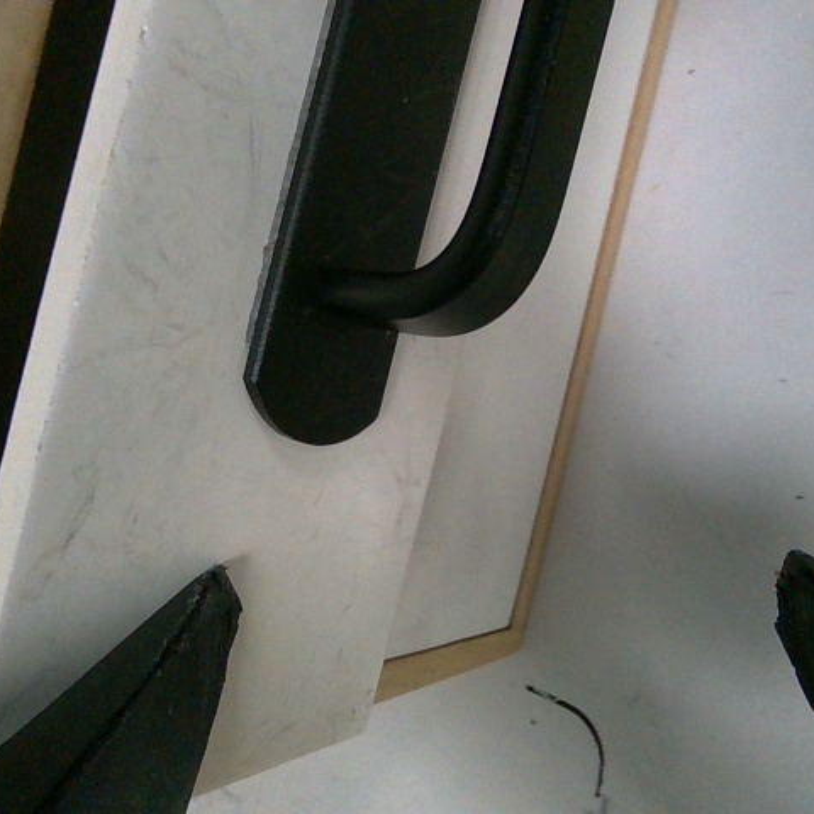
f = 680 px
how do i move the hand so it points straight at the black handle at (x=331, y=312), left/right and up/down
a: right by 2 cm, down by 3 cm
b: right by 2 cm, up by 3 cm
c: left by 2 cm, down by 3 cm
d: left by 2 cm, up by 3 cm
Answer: d
